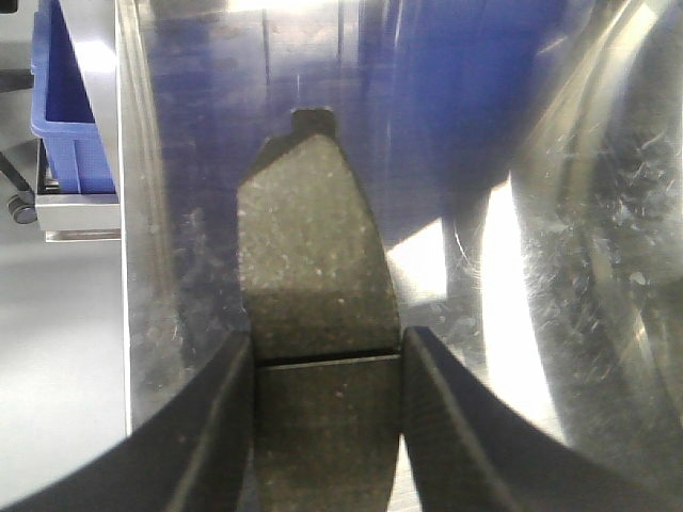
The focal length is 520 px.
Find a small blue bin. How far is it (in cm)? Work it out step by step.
Position in the image: (62, 122)
Edge pixels: (34, 29), (85, 193)
Apparent size = √((85 − 34)² + (193 − 29)²) = 172 px
Actual size ≈ 28.7 cm
Distance from the camera = focal length × actual size / apparent size = 520 × 28.7 / 172 = 86.8 cm
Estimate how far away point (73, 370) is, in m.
1.041
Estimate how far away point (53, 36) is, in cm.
88.2
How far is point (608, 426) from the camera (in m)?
0.300
